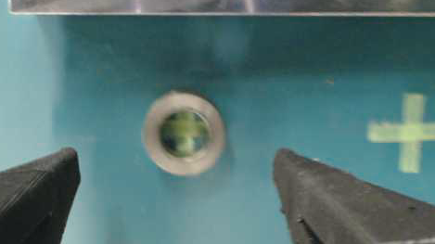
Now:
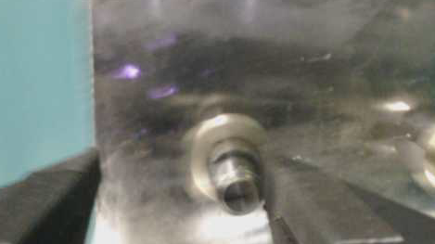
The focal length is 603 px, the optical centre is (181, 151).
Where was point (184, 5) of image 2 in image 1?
out of view
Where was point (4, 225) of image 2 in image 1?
on the gripper
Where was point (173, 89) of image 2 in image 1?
out of view
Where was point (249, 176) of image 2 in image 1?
moved
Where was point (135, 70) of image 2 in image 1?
out of view
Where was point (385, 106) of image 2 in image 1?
out of view
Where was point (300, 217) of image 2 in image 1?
on the gripper
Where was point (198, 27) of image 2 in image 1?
out of view
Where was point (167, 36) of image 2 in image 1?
out of view
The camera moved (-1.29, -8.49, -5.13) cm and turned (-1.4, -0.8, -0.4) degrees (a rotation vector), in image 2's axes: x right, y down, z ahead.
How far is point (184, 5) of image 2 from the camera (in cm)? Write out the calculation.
In image 1: out of view, so can't triangulate
Depth ≈ 18.3 cm
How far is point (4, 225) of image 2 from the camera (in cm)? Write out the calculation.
In image 1: it moves with the camera, so can't triangulate
Depth ≈ 9.8 cm
